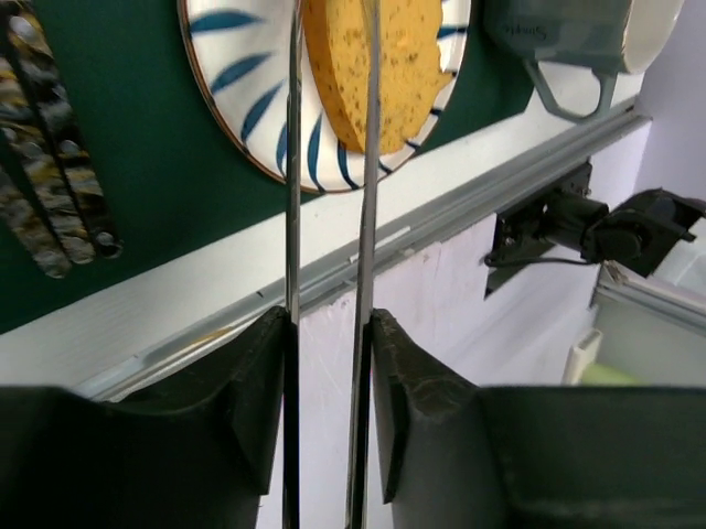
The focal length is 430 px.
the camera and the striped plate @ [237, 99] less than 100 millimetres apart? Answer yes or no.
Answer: no
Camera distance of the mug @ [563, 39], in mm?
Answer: 283 millimetres
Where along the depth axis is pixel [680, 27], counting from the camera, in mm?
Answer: 545 millimetres
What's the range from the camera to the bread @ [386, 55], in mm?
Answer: 250 millimetres
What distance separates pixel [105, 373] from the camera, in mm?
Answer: 259 millimetres
